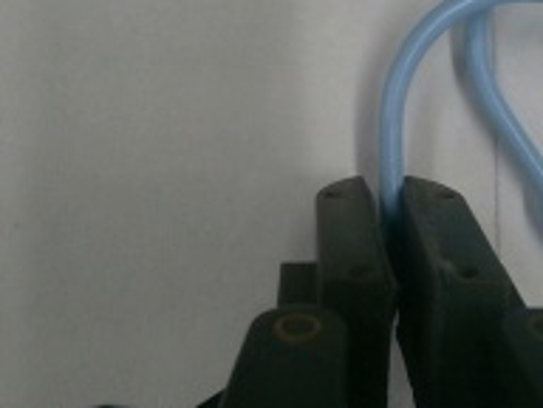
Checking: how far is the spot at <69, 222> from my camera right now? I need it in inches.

The depth is 4.5 in.

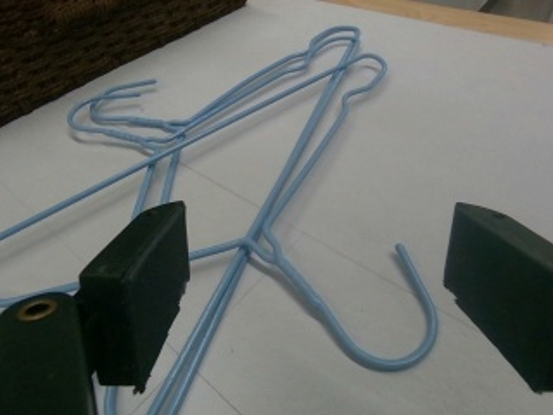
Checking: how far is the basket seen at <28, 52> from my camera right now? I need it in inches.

The depth is 12.7 in.

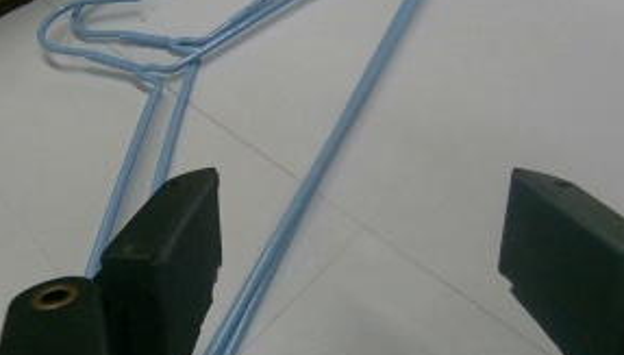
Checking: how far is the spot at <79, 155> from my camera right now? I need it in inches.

The depth is 8.9 in.

